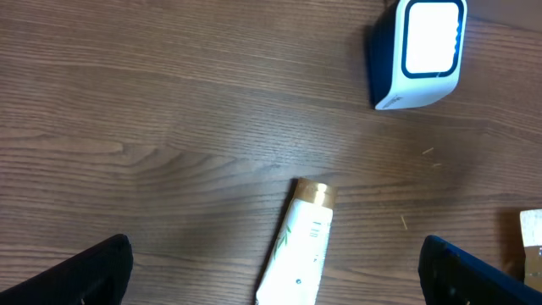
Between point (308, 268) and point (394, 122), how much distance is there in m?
0.23

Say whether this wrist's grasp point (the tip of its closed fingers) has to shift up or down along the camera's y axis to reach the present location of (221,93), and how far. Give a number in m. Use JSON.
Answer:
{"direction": "up", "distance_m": 0.109}

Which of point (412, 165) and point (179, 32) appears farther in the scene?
point (412, 165)

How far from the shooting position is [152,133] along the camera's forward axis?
1.074 feet

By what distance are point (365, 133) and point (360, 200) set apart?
0.293ft

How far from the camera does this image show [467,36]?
1.339 ft

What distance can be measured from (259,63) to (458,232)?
357mm

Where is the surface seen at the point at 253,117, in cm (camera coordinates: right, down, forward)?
(-2.4, -4.6, 34.8)

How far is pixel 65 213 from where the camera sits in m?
0.30

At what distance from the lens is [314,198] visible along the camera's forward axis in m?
0.31

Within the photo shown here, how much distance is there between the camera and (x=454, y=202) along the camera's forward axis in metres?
0.38

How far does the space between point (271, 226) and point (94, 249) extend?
27.3cm

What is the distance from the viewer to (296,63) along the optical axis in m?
0.36

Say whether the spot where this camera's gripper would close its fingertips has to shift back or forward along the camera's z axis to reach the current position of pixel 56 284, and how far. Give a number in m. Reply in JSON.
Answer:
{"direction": "back", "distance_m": 0.032}

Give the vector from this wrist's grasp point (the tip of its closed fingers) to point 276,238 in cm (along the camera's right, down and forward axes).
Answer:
(0.6, 6.4, 22.2)

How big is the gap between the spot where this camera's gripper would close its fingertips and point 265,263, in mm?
260

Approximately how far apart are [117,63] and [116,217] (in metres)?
0.18

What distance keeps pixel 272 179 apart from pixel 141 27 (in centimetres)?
24.7

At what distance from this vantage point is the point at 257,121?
34.8 cm

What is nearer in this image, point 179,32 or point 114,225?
point 114,225

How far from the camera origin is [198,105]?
339 millimetres

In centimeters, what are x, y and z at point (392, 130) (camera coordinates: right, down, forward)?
(16.5, -3.2, 37.6)

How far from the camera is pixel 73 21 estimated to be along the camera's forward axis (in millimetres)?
324

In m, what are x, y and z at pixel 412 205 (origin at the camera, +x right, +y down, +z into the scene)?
(0.190, 0.070, 0.371)

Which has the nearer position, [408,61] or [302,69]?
[408,61]
